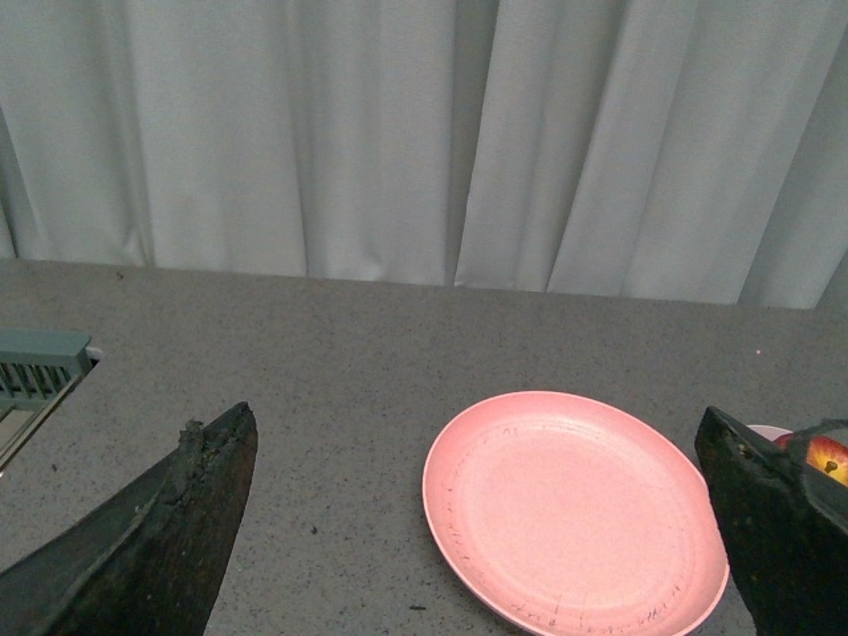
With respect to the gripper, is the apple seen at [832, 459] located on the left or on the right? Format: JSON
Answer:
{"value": "right"}
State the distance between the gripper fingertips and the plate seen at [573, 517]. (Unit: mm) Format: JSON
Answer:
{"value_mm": 346}
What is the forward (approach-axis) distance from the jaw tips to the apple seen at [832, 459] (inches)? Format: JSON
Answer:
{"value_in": 8.1}
